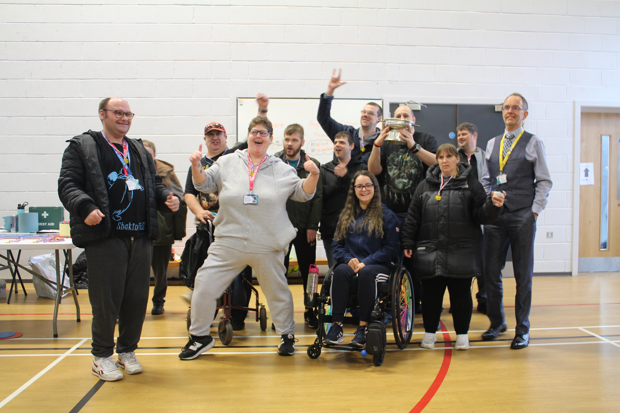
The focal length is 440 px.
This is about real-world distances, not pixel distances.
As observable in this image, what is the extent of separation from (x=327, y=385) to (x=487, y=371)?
2.98ft

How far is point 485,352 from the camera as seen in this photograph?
2717 mm

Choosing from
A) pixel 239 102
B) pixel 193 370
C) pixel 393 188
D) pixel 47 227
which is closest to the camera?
pixel 193 370

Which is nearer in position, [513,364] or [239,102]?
[513,364]

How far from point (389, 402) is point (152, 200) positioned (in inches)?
62.1

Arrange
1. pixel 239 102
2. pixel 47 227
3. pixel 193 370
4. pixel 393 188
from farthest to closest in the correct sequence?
pixel 239 102 > pixel 47 227 > pixel 393 188 > pixel 193 370

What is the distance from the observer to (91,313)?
3.72m

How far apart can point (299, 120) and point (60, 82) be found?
284 centimetres

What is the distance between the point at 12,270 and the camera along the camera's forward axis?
4.19 meters

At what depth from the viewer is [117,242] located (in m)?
2.21

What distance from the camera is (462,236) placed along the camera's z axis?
267 centimetres

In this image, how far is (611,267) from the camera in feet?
18.9

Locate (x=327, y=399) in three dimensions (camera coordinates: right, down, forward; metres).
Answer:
(0.08, 0.91, 2.05)

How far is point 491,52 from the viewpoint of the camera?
5.48 meters

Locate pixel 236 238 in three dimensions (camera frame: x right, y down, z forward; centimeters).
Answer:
(-42, 18, 251)

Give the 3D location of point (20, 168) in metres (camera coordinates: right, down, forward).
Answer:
(-3.39, -0.44, 5.12)

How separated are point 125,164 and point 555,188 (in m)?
5.20

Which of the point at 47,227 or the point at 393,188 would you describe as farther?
the point at 47,227

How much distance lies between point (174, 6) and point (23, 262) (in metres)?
3.54

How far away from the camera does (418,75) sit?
213 inches

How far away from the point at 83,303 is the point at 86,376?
1.91 meters

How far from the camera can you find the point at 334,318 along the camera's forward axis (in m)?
2.59

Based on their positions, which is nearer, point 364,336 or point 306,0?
point 364,336
